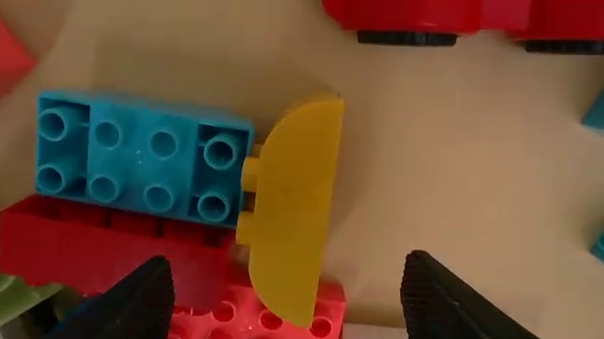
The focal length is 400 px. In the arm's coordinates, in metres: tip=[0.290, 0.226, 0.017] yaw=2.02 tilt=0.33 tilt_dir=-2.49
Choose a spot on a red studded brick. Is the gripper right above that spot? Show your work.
Red studded brick: pixel (258, 336)
Spot straight below the gripper: (292, 251)
Error right in the picture ~ -0.013 m
Error up in the picture ~ -0.041 m
Picture right, in the arm's axes = (cos(yaw), sin(yaw)) = (cos(2.02), sin(2.02)) = (-0.434, 0.901)
Picture up, in the arm's axes = (-sin(yaw), cos(yaw)) = (-0.901, -0.434)
Move = error right * picture right + error up * picture up = -0.013 * (-0.434, 0.901) + (-0.041) * (-0.901, -0.434) = (0.043, 0.006) m
Goal = tip + move = (0.290, 0.226) + (0.043, 0.006) = (0.333, 0.232) m
Length of the move = sqrt(0.043**2 + 0.006**2) = 0.043 m
Lined up (within 0.02 m)? 0.043 >= 0.02, so no
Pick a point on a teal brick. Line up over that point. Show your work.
Teal brick: pixel (135, 154)
Spot straight below the gripper: (292, 251)
Error right in the picture ~ -0.046 m
Error up in the picture ~ 0.026 m
Picture right, in the arm's axes = (cos(yaw), sin(yaw)) = (cos(2.02), sin(2.02)) = (-0.434, 0.901)
Picture up, in the arm's axes = (-sin(yaw), cos(yaw)) = (-0.901, -0.434)
Move = error right * picture right + error up * picture up = -0.046 * (-0.434, 0.901) + 0.026 * (-0.901, -0.434) = (-0.003, -0.053) m
Goal = tip + move = (0.290, 0.226) + (-0.003, -0.053) = (0.287, 0.173) m
Length of the move = sqrt((-0.003)**2 + (-0.053)**2) = 0.053 m
Lined up to begin with (within 0.02 m)? 0.053 >= 0.02, so no
